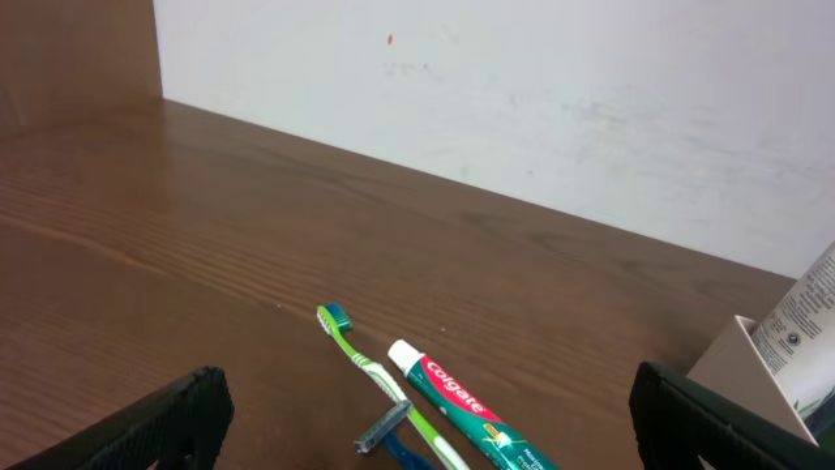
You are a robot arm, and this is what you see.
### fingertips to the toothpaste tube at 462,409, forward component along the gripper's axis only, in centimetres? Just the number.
12.5

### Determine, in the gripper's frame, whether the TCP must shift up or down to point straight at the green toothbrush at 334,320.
down

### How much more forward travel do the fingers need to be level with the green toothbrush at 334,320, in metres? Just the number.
0.194

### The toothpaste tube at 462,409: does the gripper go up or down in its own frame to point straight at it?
down

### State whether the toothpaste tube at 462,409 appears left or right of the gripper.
right

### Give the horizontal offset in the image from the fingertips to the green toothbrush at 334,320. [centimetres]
6.6 to the left

